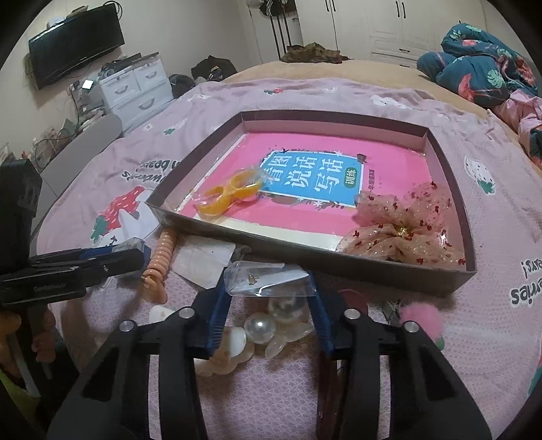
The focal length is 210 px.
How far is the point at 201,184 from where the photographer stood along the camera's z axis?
26.0cm

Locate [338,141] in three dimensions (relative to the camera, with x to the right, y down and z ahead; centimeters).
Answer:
(10.0, -11.5, 27.2)

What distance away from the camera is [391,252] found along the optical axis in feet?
0.425

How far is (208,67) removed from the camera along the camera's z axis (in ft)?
5.647

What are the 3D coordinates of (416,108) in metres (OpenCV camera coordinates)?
(0.333, -0.258, 0.328)

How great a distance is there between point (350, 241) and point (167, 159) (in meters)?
0.321

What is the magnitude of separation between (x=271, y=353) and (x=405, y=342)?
2.99 inches

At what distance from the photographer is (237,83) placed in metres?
0.586

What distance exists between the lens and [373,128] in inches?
9.92

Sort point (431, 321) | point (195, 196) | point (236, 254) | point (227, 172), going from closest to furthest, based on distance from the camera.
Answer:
1. point (431, 321)
2. point (236, 254)
3. point (195, 196)
4. point (227, 172)

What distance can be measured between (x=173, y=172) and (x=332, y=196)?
7.29 inches

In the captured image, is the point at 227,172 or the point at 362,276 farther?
the point at 227,172

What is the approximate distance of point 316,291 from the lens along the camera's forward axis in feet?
0.318

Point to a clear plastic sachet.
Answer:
(264, 278)

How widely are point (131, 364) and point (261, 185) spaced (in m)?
0.194

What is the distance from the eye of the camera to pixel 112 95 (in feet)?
2.794

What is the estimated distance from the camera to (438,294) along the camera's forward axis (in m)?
0.114

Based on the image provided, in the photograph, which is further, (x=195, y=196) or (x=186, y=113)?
(x=186, y=113)
